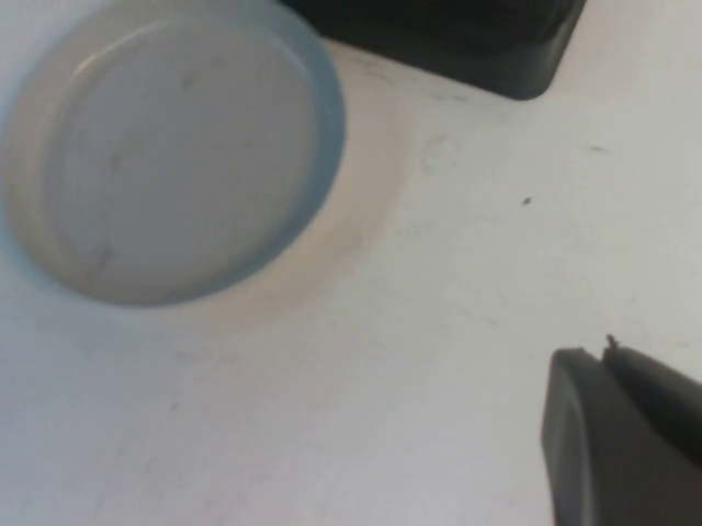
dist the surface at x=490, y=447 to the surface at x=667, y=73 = 24 centimetres
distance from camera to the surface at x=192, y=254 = 36 centimetres
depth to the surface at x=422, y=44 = 37 centimetres
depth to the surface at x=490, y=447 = 31 centimetres
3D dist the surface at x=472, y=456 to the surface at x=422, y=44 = 22 centimetres
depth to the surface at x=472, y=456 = 31 centimetres
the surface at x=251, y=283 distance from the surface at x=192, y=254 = 4 centimetres
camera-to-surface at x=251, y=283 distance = 35 centimetres
